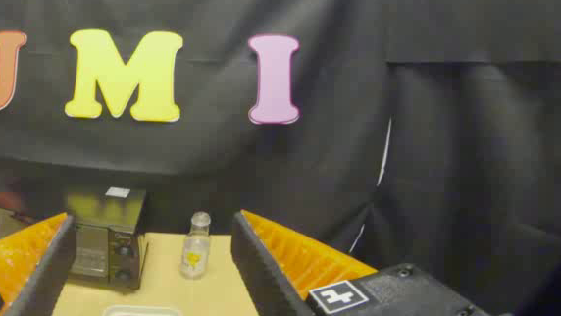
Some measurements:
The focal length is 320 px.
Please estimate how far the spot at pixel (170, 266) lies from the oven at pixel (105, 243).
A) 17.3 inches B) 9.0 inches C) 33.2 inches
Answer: B
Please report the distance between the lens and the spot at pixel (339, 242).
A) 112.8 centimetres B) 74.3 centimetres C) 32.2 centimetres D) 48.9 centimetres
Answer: A
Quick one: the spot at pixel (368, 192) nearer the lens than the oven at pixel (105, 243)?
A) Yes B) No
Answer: B
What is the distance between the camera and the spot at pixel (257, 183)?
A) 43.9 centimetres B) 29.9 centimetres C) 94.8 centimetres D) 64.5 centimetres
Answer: C
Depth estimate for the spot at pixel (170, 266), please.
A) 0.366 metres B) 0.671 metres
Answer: B
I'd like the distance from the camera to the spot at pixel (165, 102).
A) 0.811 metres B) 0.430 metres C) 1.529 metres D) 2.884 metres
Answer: A
